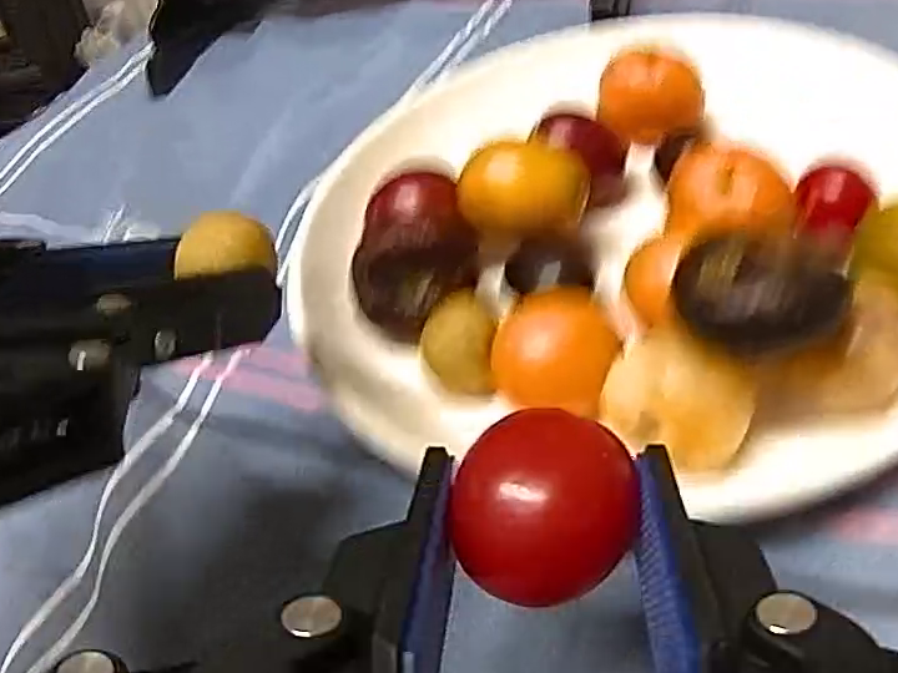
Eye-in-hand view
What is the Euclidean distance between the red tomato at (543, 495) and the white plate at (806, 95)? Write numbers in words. Twenty-six centimetres.
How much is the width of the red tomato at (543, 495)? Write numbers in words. Three centimetres.
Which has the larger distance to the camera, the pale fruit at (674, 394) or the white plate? The white plate.
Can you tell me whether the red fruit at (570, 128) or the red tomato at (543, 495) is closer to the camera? The red tomato.
